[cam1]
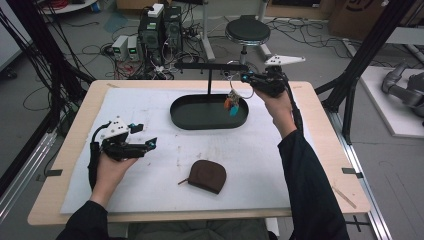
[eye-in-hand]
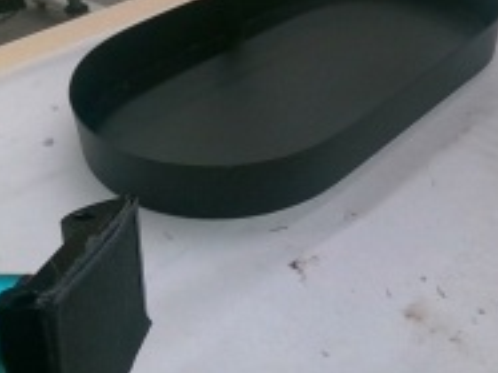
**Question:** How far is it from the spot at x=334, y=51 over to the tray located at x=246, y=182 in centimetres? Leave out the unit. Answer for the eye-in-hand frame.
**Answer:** 16.4

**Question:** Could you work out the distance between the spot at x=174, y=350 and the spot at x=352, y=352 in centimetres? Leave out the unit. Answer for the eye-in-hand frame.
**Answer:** 6.5

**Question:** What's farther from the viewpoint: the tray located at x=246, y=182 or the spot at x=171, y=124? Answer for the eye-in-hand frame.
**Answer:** spot at x=171, y=124

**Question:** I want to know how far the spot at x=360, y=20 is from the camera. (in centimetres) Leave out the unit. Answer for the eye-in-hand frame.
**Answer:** 41.1

